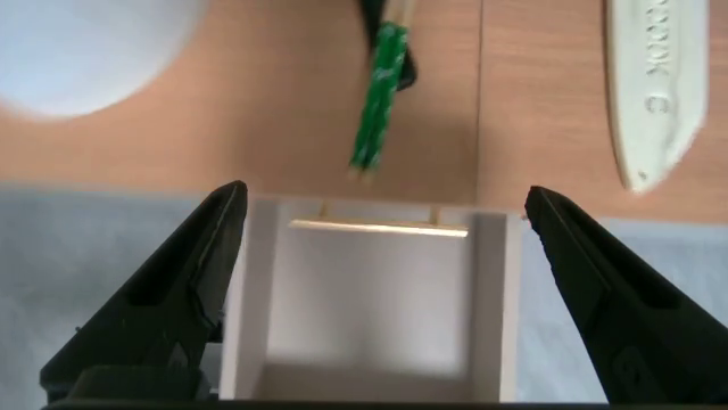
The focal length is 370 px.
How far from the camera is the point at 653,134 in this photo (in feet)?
0.62

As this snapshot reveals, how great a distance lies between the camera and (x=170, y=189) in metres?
0.19

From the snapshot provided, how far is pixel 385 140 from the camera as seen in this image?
0.639 feet

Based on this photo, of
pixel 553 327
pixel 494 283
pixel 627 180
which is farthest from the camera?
pixel 553 327

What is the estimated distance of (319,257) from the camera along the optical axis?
0.58 metres

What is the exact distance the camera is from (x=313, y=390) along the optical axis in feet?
1.89

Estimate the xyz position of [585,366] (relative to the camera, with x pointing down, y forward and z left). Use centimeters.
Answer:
(37.3, 85.9, -51.4)

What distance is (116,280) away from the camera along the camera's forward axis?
3.017ft

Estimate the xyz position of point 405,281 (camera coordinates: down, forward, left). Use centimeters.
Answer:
(11.9, 57.7, -6.5)

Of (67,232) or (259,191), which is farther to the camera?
(67,232)

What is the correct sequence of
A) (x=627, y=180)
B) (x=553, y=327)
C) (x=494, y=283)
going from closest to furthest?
(x=627, y=180), (x=494, y=283), (x=553, y=327)

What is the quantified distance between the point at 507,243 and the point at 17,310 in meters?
1.18

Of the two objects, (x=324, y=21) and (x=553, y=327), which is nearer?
(x=324, y=21)

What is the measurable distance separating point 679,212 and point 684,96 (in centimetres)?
6.2

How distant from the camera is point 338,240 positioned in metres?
0.58

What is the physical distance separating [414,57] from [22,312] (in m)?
1.21

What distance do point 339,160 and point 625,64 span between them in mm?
154

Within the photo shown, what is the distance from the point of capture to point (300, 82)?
0.649ft

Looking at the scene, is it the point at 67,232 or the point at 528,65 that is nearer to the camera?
the point at 528,65

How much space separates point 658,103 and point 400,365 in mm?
493

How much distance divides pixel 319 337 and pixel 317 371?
0.05 metres

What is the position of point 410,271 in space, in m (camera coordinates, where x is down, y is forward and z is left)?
(0.103, 0.578, -0.072)

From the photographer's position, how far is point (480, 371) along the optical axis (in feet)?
1.75
